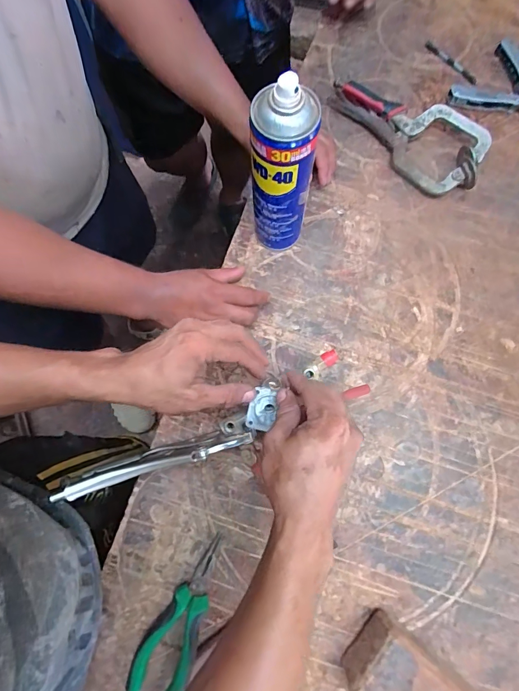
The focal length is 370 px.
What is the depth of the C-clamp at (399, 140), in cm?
53.0
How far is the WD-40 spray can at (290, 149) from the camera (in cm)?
40.5
